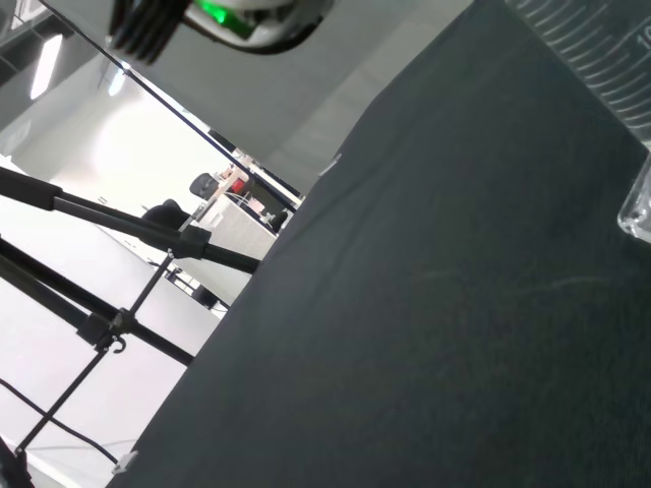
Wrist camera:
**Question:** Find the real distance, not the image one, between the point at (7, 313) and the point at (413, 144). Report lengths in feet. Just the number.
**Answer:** 6.6

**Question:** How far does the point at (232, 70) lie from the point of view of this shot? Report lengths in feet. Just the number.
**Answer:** 7.1

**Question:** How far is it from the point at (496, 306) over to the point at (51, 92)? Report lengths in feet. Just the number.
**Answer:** 21.4

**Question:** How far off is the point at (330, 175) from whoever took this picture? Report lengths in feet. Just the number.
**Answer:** 2.4

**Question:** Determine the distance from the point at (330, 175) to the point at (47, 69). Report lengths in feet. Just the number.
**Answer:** 20.4

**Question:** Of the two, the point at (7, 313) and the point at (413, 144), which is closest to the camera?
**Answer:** point at (413, 144)

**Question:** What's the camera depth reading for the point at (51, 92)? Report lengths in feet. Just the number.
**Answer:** 19.6

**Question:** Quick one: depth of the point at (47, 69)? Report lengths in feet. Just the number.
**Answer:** 19.9

